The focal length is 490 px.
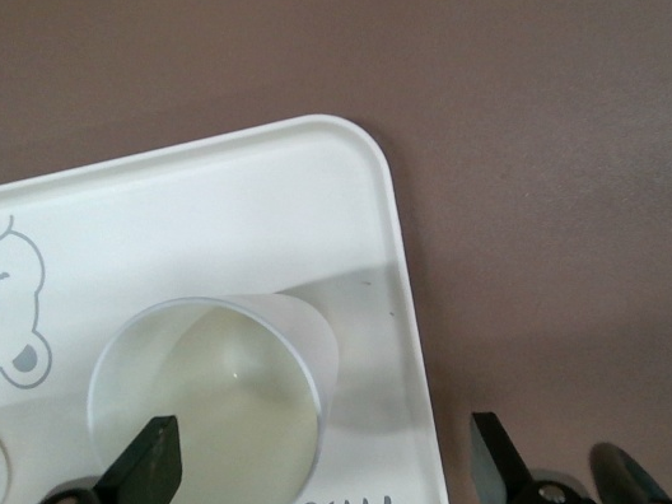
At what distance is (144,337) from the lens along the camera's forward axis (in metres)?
0.172

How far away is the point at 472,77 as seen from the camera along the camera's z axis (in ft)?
0.698

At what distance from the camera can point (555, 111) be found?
207 mm

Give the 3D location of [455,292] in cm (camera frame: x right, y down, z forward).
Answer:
(5.3, 1.8, 21.9)

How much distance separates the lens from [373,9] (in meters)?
0.220

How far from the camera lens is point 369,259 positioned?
22.3 cm

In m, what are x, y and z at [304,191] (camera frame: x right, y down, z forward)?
(-0.014, -0.028, 0.228)

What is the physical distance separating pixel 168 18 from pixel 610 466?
0.829 ft

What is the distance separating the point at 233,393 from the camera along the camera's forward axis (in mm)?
237

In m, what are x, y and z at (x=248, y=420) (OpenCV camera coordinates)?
(-0.040, 0.078, 0.231)

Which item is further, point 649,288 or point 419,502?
point 419,502

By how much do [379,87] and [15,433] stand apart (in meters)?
0.256

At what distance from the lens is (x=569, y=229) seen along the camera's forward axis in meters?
0.208

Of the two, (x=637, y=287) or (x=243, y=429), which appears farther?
(x=243, y=429)

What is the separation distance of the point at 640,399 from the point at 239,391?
0.179m

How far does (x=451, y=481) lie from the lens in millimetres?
223

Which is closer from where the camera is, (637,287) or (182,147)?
(637,287)

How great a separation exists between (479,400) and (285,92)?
6.55 inches

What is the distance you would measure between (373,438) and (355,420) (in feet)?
0.037

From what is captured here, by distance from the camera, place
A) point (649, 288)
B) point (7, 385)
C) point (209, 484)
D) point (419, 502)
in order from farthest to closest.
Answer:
point (7, 385), point (419, 502), point (649, 288), point (209, 484)

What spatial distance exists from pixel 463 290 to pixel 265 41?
0.485ft

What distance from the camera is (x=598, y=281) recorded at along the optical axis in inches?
8.12

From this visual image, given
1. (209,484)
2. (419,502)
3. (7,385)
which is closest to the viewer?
(209,484)
